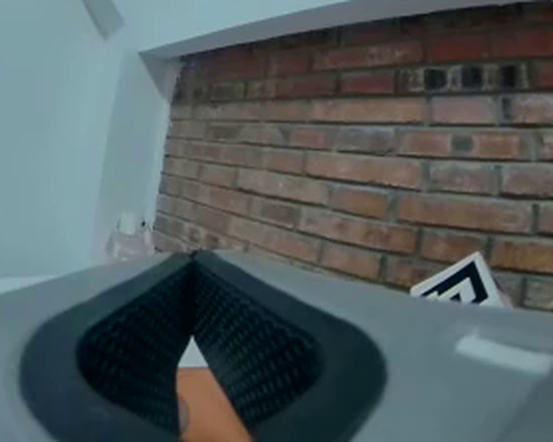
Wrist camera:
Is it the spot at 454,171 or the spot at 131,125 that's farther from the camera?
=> The spot at 131,125
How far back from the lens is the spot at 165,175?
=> Approx. 89.9 centimetres
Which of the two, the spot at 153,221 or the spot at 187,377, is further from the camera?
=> The spot at 153,221
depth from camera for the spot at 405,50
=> Approx. 53.3 centimetres
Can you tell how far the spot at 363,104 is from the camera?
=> Approx. 59.1 centimetres
